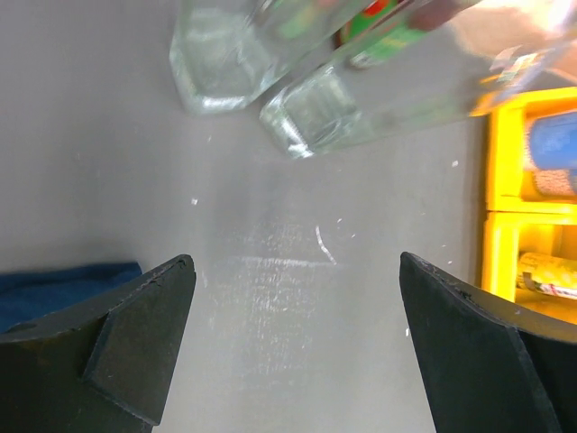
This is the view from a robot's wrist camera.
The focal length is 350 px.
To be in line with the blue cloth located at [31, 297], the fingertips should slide 159 mm to the left.
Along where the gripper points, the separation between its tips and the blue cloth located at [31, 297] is 15 mm.
